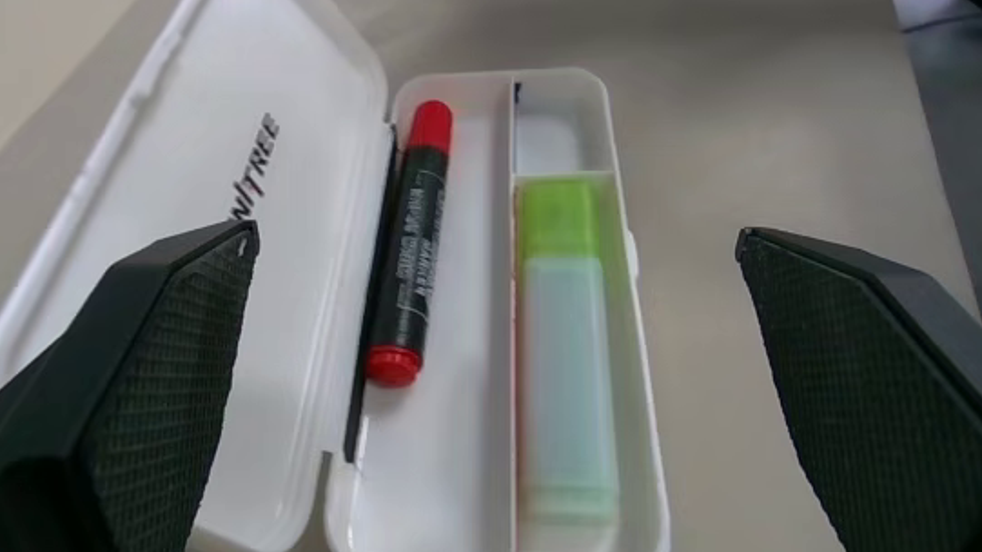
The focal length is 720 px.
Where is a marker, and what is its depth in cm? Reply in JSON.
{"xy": [394, 358], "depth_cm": 20.7}
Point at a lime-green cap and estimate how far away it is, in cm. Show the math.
Location: (556, 207)
Opposite edges: (520, 219), (594, 216)
Size in the image = √((594 - 520)² + (219 - 216)²) = 74 px
Real size ≈ 2.4 cm
Depth = focal length · real size / size in the image = 720 · 2.4 / 74 = 23.4 cm
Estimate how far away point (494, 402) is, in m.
0.20
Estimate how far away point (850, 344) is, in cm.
7.5
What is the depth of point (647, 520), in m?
0.17
